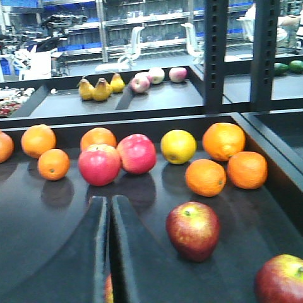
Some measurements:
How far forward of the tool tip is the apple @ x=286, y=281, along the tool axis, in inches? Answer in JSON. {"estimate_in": 6.3}
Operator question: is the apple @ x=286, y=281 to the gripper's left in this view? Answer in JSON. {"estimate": false}
